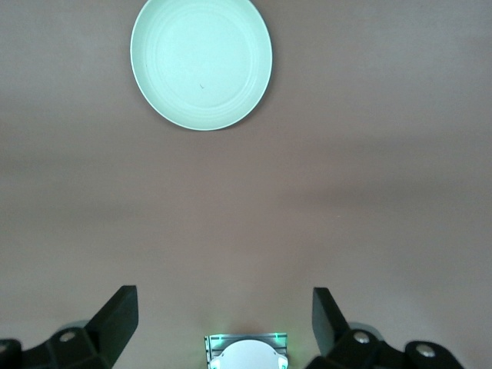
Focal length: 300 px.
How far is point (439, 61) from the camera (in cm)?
50.3
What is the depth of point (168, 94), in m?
0.509
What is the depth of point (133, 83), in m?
0.509
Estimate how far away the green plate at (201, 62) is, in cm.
48.7
